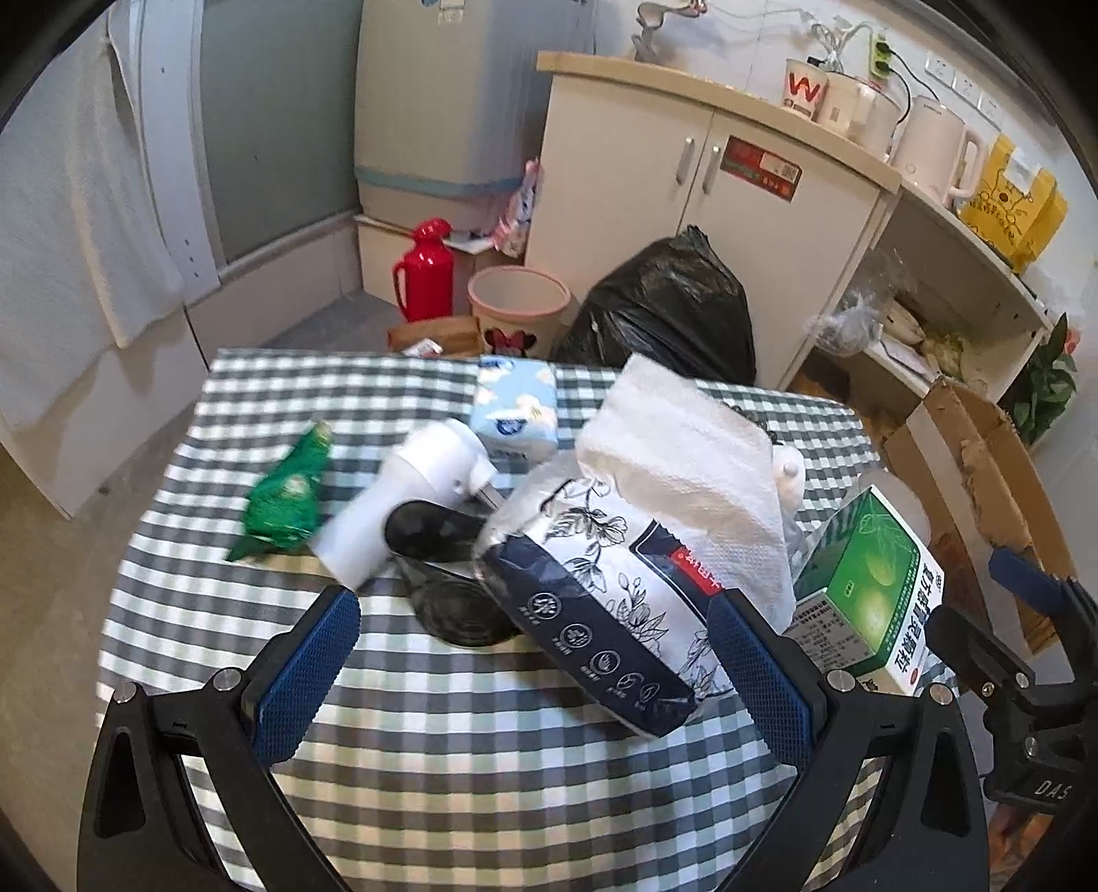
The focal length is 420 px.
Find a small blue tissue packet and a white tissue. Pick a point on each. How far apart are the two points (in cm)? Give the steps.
Small blue tissue packet: pixel (512, 416), depth ≈ 24.9 cm
White tissue: pixel (680, 456), depth ≈ 13.9 cm
Offset in the image plane ≈ 6.8 cm
Depth offset = 24.9 − 13.9 = 11.0 cm
Distance = √(offset in the image plane² + depth offset²) = √(6.8² + 11.0²) = 12.9 cm
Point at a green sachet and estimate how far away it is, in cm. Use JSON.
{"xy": [283, 503], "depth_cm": 18.1}
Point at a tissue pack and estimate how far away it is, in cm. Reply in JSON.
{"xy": [867, 589], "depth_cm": 13.7}
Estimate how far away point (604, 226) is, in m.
0.813
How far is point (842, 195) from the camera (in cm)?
47.9
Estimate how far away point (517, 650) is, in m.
0.185
